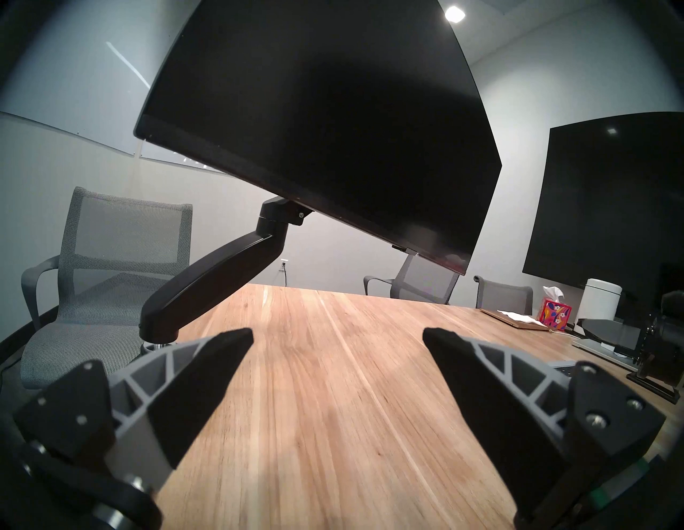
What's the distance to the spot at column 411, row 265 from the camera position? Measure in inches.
72.8 inches
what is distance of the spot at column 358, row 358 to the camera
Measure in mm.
462 millimeters
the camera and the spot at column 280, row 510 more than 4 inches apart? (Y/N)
Y
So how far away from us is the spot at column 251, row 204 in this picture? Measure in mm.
2402 millimeters
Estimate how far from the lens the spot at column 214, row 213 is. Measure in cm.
232.0 centimeters
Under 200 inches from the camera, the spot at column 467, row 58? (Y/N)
Y
